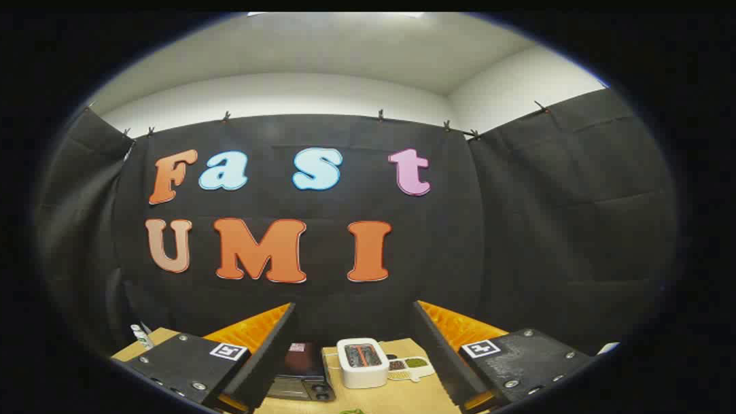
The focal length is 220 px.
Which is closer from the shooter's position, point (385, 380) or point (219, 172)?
point (385, 380)

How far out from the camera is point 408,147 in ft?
3.48

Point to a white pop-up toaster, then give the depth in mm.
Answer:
[363,361], 516 mm

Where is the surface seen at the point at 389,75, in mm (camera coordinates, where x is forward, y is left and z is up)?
(1946, -248, 1606)

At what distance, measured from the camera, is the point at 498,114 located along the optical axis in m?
1.60

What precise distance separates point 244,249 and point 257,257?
0.220 ft

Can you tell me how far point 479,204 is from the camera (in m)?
1.09

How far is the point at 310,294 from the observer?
80.6cm

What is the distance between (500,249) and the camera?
3.178 ft

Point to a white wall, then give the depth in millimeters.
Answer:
(322, 91), 1793 millimeters

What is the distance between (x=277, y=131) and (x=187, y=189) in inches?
20.69

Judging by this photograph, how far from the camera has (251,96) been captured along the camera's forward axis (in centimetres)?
159.1

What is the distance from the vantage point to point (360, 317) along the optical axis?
826mm

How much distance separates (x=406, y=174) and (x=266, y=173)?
2.037 feet

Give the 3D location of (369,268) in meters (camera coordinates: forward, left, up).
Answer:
(0.880, -0.007, -0.290)

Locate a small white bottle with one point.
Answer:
[140,336]

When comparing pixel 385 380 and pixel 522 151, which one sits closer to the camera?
pixel 385 380

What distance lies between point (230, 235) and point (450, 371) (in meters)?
0.94

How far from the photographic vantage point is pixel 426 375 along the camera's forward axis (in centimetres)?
51.3

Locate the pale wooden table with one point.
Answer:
[391, 404]
